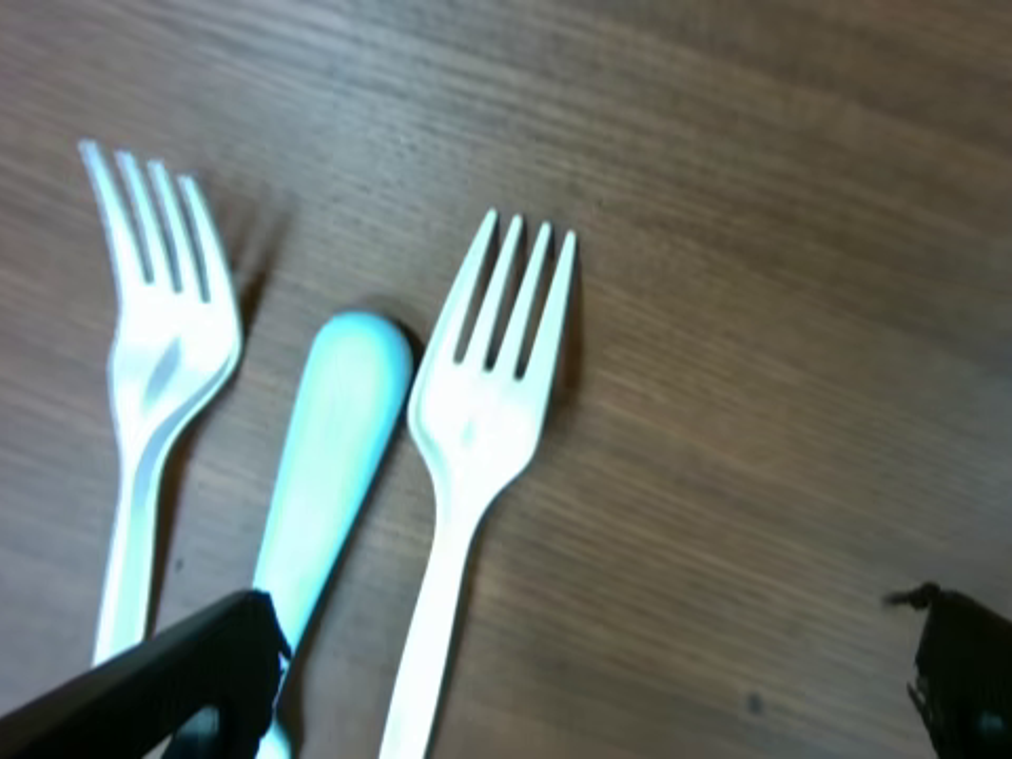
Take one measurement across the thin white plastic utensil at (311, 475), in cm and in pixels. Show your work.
Real size ~ 1.9 cm
Edges: (281, 465), (365, 493)
Apparent size = sqrt((365 - 281)**2 + (493 - 465)**2) = 89 px
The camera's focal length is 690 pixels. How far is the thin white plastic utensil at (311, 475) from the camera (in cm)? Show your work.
Depth = focal length * real size / apparent size = 690 * 1.9 / 89 = 14.7 cm
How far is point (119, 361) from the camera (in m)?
0.151
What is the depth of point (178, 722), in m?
0.074
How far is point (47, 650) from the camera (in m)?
0.173
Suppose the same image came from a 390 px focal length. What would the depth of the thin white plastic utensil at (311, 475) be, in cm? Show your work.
Depth = focal length * real size / apparent size = 390 * 1.9 / 89 = 8.3 cm
